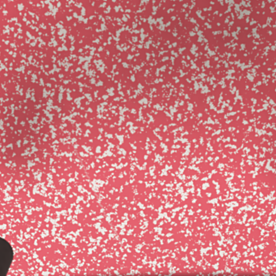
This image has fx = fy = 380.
**Estimate how far the spot at pixel (x=213, y=147) lies from the spot at pixel (x=96, y=166) in the physical scene. [cm]**
4.3 centimetres

**Tell me if the spot at pixel (x=53, y=220) is beyond 30 centimetres from the camera. Return a boolean.**
False

**Measure the straight-line distance from the spot at pixel (x=143, y=133) to the spot at pixel (x=15, y=169). [cm]**
4.9 centimetres

**Could you tell me how far apart the spot at pixel (x=181, y=145) and the spot at pixel (x=53, y=220) really are? [cm]**
5.6 centimetres

